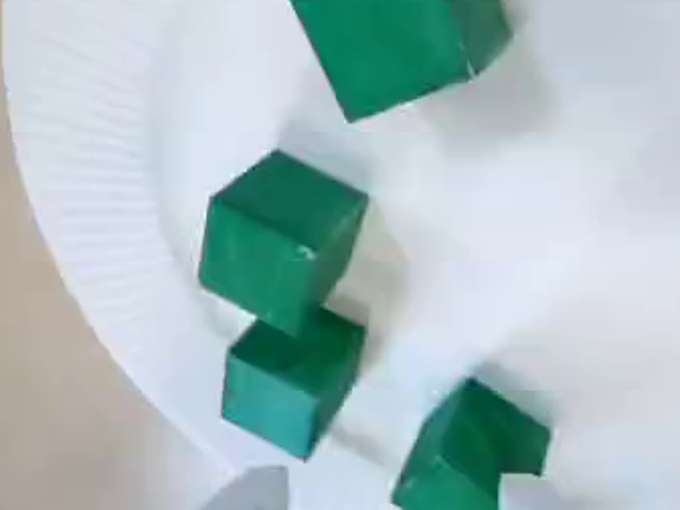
farther from camera (the surface at [1, 300] vs the surface at [247, 205])	The surface at [1, 300]
Euclidean distance the surface at [600, 450] to the surface at [247, 205]	3 inches
the surface at [124, 349] depth beyond the surface at [229, 29]	2 inches
